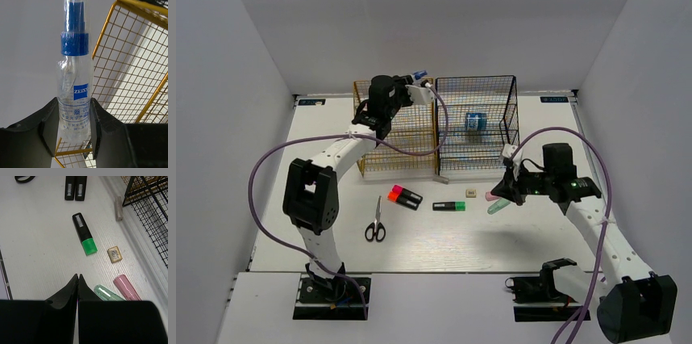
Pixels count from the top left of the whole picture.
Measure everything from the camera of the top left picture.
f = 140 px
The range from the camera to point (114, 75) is 45.0 cm.
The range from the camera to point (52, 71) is 36.4 cm.
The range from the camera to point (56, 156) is 24.0 cm.
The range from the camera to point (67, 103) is 12.4 cm.
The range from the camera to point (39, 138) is 7.3 cm.
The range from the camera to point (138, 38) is 40.1 cm.
